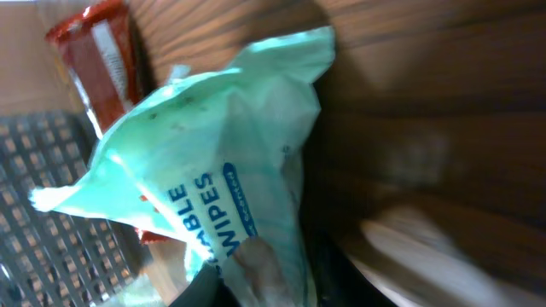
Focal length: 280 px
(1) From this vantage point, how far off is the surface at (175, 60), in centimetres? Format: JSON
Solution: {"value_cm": 14.5}
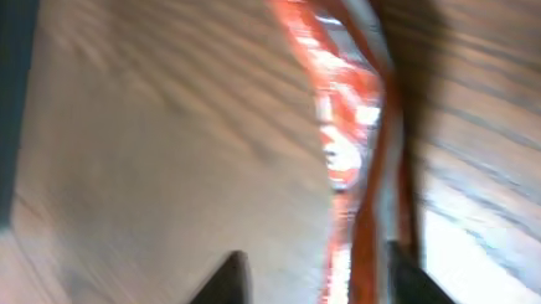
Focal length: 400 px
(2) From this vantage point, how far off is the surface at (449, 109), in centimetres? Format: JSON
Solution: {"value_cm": 15.7}
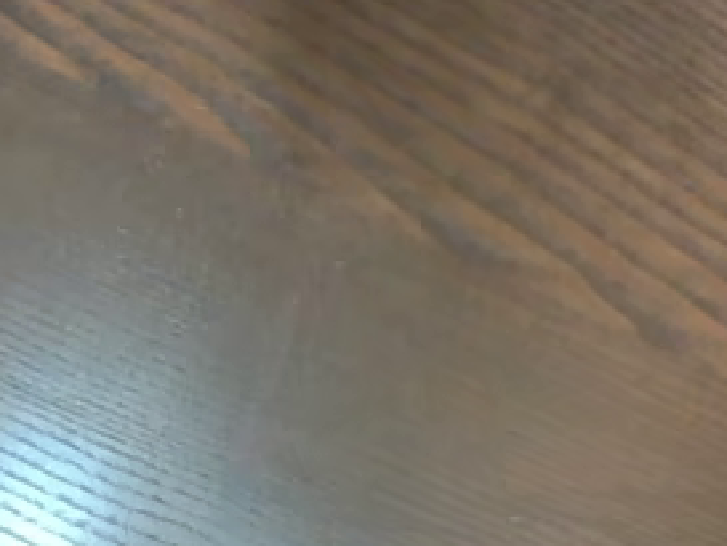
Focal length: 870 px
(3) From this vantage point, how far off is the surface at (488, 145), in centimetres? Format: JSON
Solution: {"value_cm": 32.6}
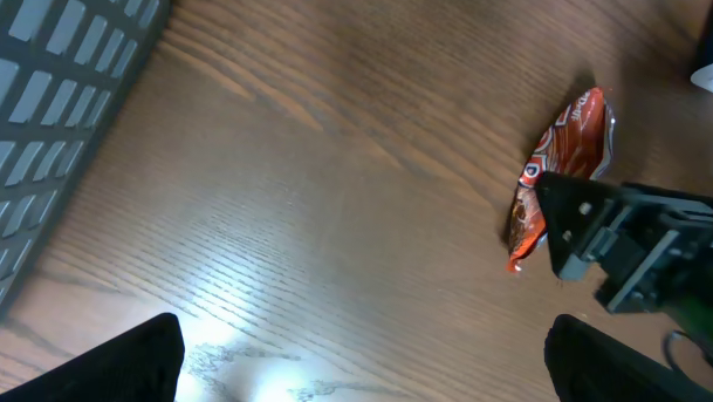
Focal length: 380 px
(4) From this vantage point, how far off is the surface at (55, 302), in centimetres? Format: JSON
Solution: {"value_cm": 30.3}
